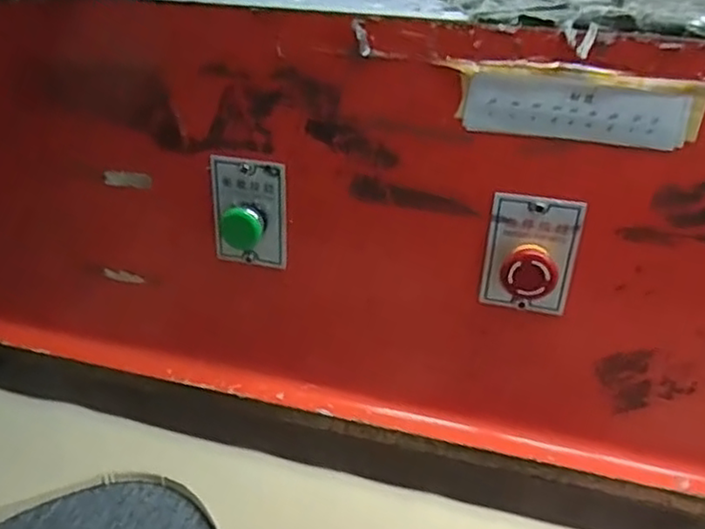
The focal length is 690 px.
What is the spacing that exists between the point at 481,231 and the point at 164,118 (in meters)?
0.25

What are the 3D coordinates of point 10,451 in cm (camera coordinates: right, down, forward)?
(-32.6, 17.8, 63.5)

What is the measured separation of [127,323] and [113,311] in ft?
0.07

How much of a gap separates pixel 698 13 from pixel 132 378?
542mm

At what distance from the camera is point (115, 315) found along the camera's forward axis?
79.0cm

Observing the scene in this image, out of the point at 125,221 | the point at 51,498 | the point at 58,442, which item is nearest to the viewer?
the point at 51,498

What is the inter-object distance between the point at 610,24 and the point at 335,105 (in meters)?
0.18

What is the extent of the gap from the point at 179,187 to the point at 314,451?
1.119ft

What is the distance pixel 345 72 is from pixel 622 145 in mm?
184

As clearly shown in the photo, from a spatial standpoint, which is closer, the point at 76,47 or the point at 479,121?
the point at 479,121

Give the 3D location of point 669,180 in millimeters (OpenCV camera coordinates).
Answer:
(202, -53, 451)

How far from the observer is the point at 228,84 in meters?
0.49

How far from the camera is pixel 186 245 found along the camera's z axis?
795mm

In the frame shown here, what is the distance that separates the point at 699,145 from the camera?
0.43 m

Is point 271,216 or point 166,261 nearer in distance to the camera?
point 271,216

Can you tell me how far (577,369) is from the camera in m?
0.54

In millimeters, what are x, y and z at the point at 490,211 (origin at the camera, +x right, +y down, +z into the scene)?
(96, -37, 489)

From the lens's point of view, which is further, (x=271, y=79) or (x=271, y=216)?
(x=271, y=216)

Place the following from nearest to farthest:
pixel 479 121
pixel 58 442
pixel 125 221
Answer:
pixel 479 121 < pixel 58 442 < pixel 125 221

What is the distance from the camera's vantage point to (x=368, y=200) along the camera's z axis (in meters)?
0.51

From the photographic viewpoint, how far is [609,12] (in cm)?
41.9

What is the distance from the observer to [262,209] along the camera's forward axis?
536mm

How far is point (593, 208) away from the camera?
18.57 inches
